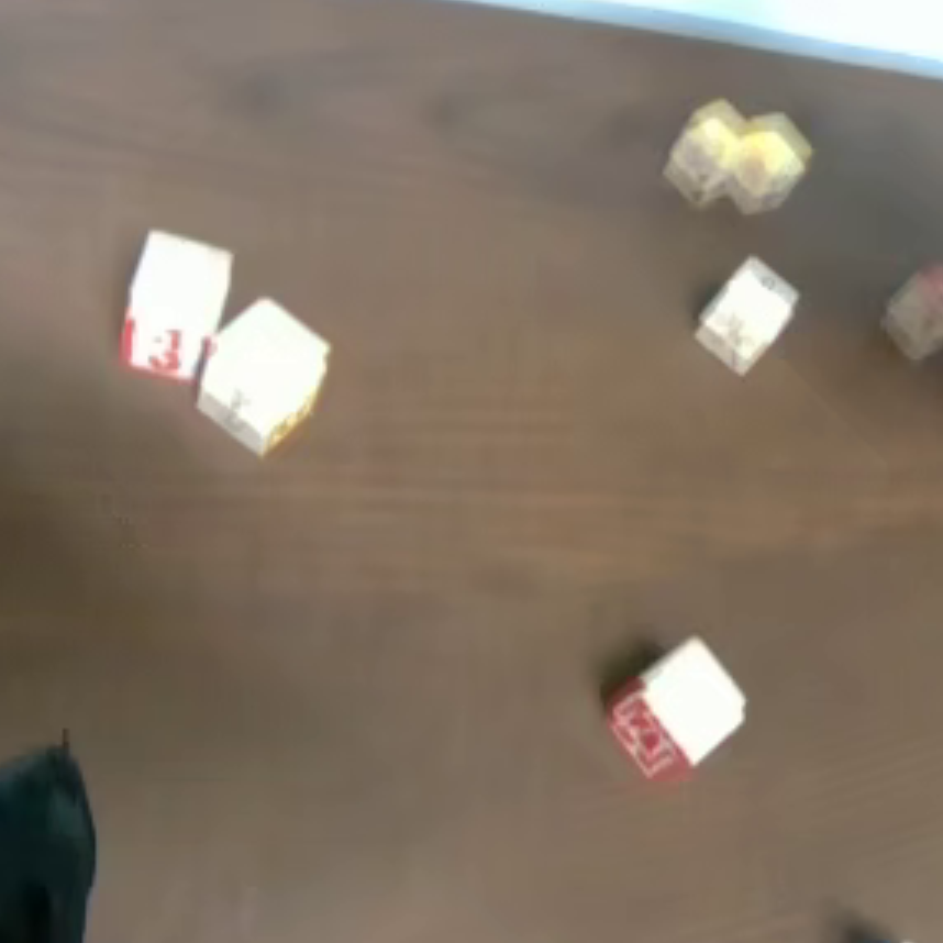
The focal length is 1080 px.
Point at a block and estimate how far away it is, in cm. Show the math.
Position in the image: (262, 377)
Opposite edges: (221, 426), (301, 326)
Size in the image = √((301 - 221)² + (426 - 326)²) = 128 px
Physical size ≈ 4.5 cm
Distance = focal length · physical size / size in the image = 1080 · 4.5 / 128 = 38.0 cm
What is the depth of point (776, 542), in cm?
46.5
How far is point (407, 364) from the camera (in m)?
0.433
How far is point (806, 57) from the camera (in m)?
0.712
